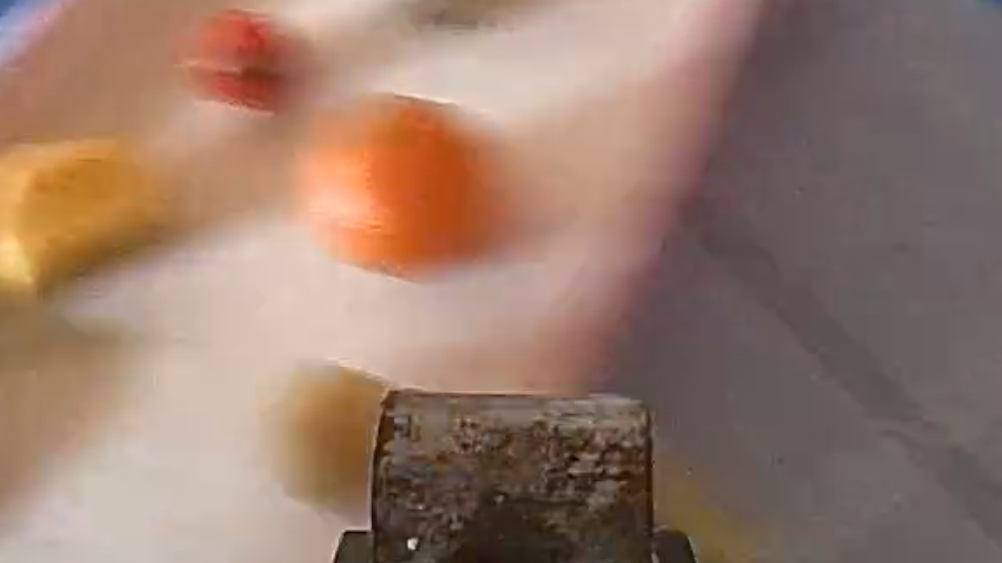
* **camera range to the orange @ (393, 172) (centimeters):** 22.6
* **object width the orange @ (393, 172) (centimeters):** 4.5
